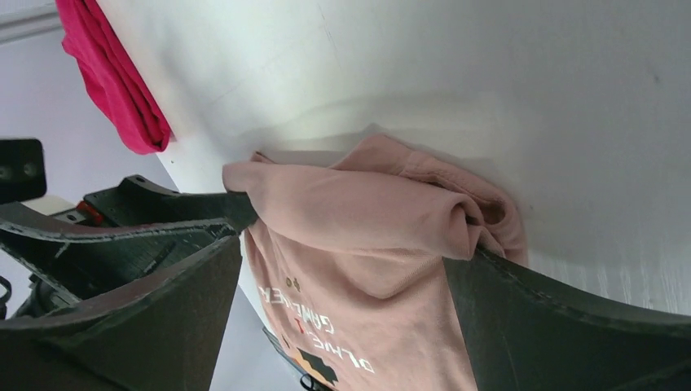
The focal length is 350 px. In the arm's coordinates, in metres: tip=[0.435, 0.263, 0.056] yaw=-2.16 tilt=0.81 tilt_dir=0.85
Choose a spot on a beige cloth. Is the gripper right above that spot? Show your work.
Beige cloth: pixel (354, 234)
Spot straight below the gripper: (348, 230)
Gap right in the image ≈ 0.003 m
Gap up in the image ≈ -0.001 m
Image right, in the arm's axes = (cos(yaw), sin(yaw)) = (cos(-2.16), sin(-2.16)) = (-0.556, -0.831)
Image up, in the arm's axes = (-sin(yaw), cos(yaw)) = (0.831, -0.556)
Move = gap right × image right + gap up × image up = 0.003 × (-0.556, -0.831) + (-0.001) × (0.831, -0.556) = (-0.002, -0.002) m
Target = tip + move = (0.435, 0.263) + (-0.002, -0.002) = (0.433, 0.261) m
Distance to move = √((-0.002)² + (-0.002)²) = 0.003 m
Lined up (within 0.02 m)? 0.003 < 0.02, so yes
